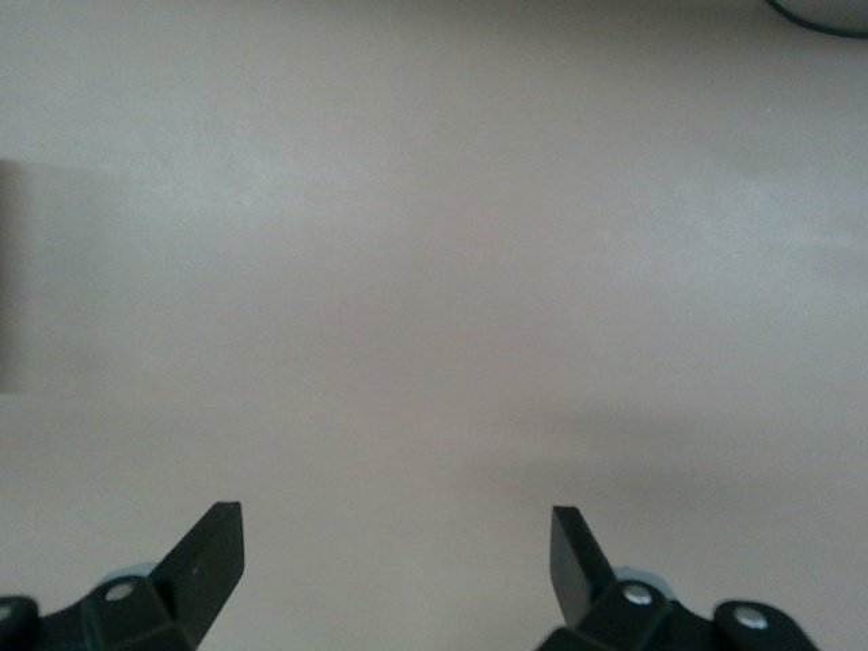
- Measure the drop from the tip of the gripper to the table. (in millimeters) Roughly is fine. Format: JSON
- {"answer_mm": 422}
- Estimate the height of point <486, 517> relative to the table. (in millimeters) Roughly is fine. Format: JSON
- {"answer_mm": 0}
